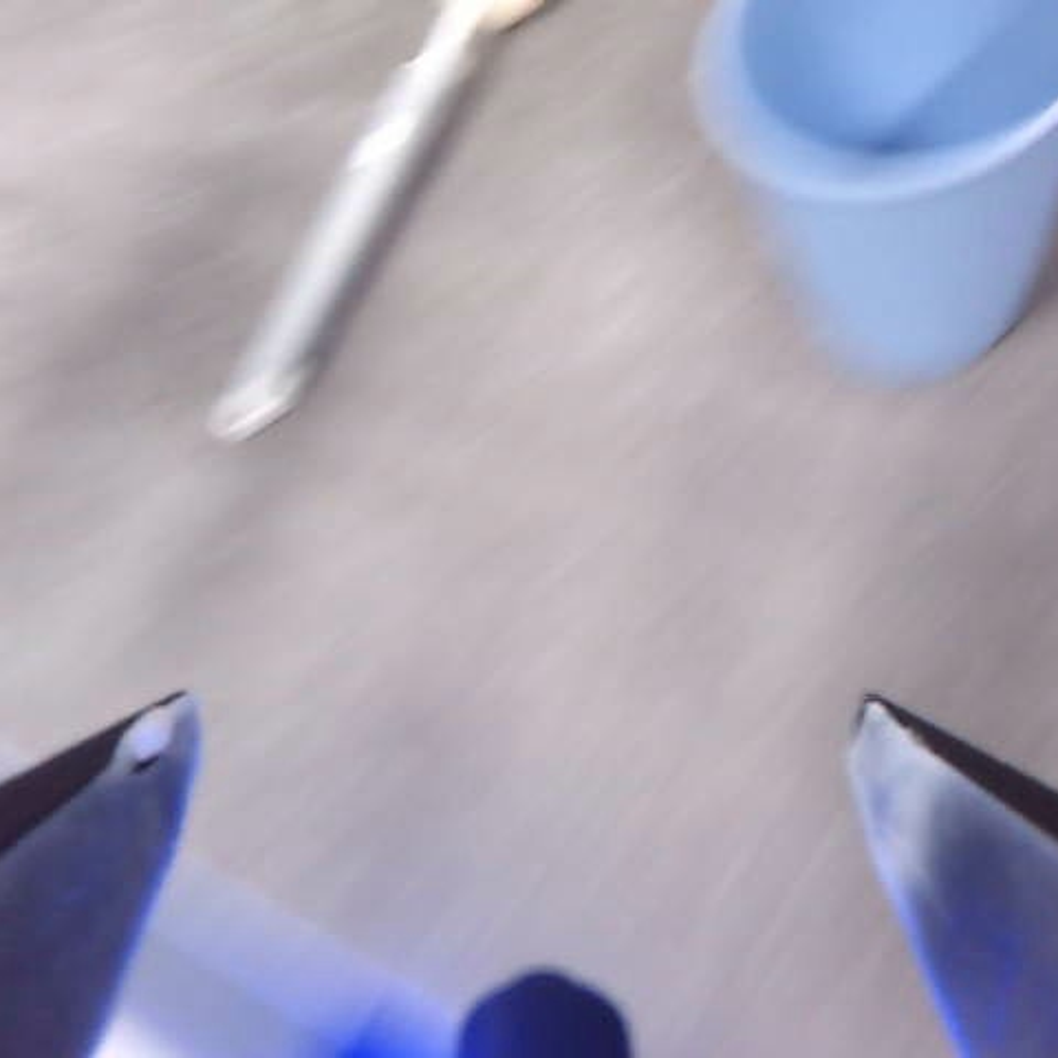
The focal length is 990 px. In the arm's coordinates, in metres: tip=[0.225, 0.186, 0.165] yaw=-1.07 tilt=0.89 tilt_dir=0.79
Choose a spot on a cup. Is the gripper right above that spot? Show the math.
Cup: at (909, 177)
Where the gripper would land: (712, 875)
Gap right in the picture ≈ 0.066 m
Gap up in the picture ≈ 0.113 m
Picture right, in the arm's axes = (cos(yaw), sin(yaw)) = (cos(-1.07), sin(-1.07)) = (0.480, -0.877)
Picture up, in the arm's axes = (-sin(yaw), cos(yaw)) = (0.877, 0.480)
Move = gap right × picture right + gap up × picture up = 0.066 × (0.480, -0.877) + 0.113 × (0.877, 0.480) = (0.131, -0.004) m
Goal = tip + move = (0.225, 0.186) + (0.131, -0.004) = (0.356, 0.182) m
Length of the move = √(0.131² + (-0.004)²) = 0.131 m
Lined up (within 0.02 m)? 0.131 ≥ 0.02, so no
